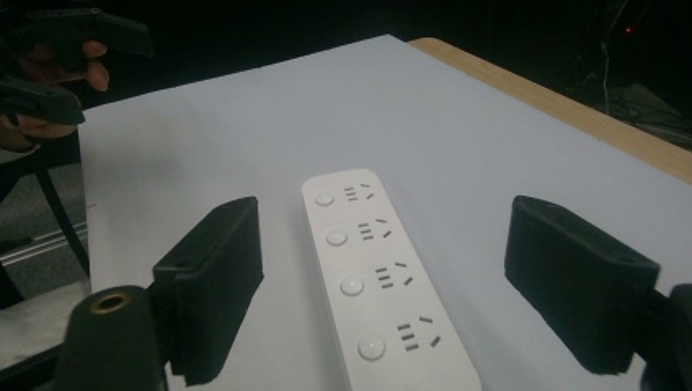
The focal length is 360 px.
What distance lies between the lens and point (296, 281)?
0.270 m

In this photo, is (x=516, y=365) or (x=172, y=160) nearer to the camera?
(x=516, y=365)

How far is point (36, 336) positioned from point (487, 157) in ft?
1.474

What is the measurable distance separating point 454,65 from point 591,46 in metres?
1.647

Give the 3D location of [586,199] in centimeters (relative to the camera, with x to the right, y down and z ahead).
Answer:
(22.9, 0.4, 33.5)

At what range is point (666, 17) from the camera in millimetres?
1615

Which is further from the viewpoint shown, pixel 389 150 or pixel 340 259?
pixel 389 150

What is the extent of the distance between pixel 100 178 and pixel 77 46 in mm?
131

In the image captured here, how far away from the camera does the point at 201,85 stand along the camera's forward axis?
50.6 centimetres

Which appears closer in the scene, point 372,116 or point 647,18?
point 372,116

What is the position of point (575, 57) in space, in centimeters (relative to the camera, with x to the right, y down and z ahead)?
(117.0, -70.1, 179.2)

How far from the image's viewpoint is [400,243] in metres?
0.254

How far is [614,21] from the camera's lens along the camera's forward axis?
1.656 metres

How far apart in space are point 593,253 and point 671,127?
2165 mm

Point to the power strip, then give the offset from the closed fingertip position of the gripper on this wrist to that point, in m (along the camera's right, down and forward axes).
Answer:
(379, 285), offset (0.013, 0.052, 0.116)

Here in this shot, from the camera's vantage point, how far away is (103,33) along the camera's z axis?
0.287 meters

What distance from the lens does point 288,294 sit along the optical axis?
26.2 centimetres

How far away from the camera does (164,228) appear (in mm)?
308
